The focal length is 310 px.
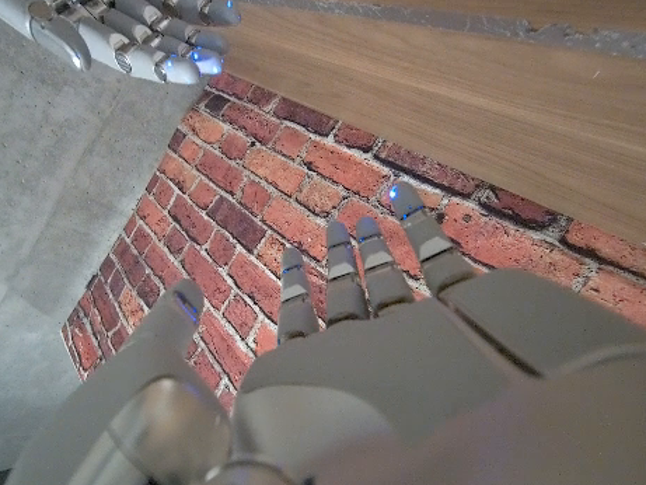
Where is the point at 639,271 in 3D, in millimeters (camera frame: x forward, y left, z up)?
(413, -359, -31)

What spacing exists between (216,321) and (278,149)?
0.375 meters

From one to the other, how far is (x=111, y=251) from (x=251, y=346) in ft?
2.000

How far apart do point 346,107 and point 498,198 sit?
279 mm

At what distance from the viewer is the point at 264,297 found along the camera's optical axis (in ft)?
1.985

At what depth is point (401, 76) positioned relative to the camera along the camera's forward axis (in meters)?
0.403

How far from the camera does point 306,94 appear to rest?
634 millimetres

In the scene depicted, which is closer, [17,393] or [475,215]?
[475,215]

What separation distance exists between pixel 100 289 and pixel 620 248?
1.109m

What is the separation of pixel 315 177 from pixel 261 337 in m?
0.309

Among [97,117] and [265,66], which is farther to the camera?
[97,117]

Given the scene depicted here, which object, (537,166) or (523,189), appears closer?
(537,166)

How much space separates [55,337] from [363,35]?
119.7 cm

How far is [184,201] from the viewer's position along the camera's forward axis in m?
0.785

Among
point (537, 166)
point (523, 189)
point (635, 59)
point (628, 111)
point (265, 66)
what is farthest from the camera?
point (265, 66)

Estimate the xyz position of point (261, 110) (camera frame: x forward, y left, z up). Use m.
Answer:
(0.755, 0.156, 0.299)

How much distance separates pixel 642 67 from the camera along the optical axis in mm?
243

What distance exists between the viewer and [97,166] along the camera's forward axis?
0.796 meters

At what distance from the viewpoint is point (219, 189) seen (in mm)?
743

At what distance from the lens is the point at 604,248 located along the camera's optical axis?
0.430 m

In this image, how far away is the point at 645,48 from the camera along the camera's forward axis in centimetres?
23.2

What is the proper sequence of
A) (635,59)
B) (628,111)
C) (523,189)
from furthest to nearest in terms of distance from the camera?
(523,189), (628,111), (635,59)

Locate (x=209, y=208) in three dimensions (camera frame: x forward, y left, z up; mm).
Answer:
(739, 283, 78)
